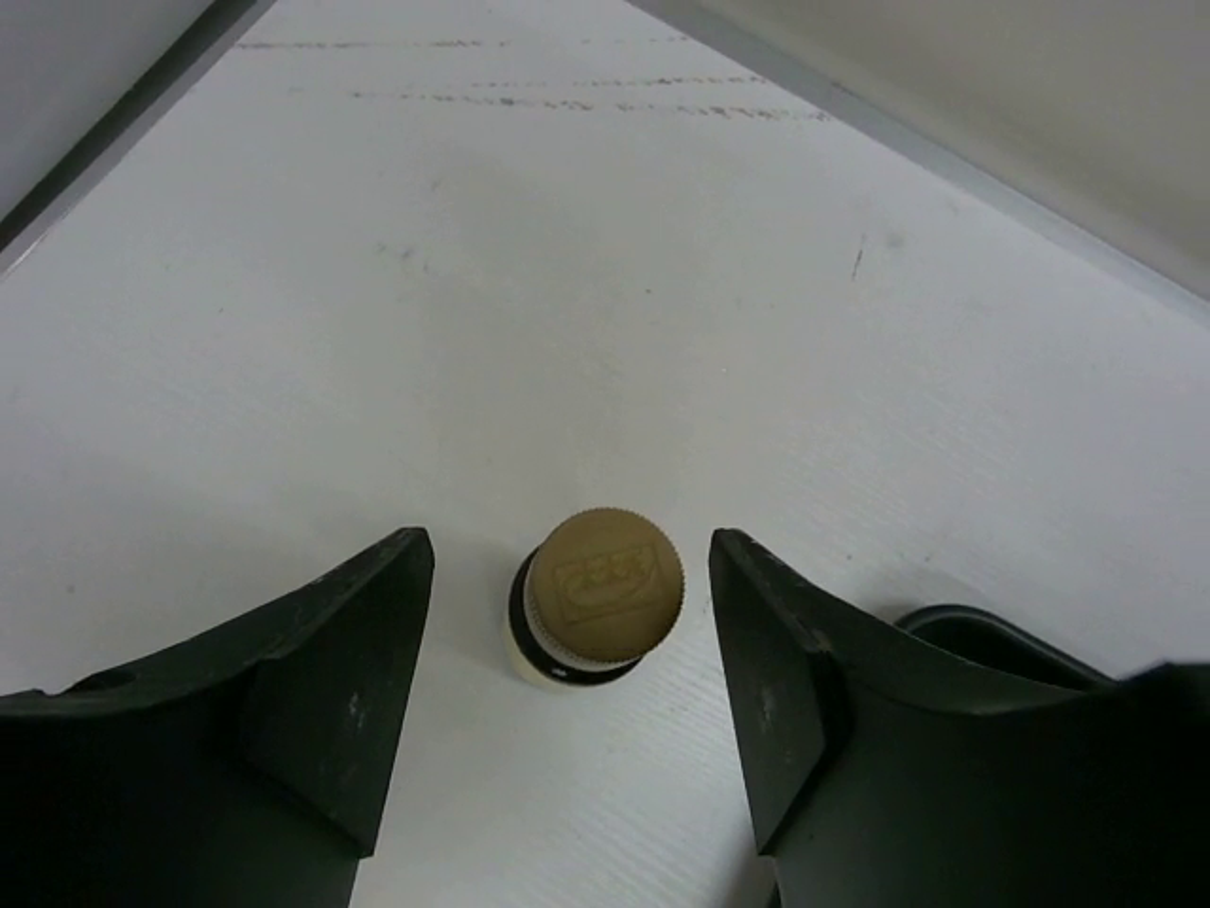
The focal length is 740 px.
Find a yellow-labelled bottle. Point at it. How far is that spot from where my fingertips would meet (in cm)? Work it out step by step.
Where the fingertips would meet: at (567, 547), depth: about 14.9 cm
Yellow-labelled bottle: at (602, 587), depth: about 13.0 cm
Forward = object depth - fingertip depth = 13.0 - 14.9 = -1.9 cm
Right of the fingertips: about 0.7 cm
Down from the fingertips: about 0.5 cm
Distance = sqrt(forward^2 + right^2 + down^2) = sqrt((-1.9)^2 + 0.7^2 + 0.5^2) = 2.1 cm
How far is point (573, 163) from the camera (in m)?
0.331
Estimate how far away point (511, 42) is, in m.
0.345
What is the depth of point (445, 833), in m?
0.254
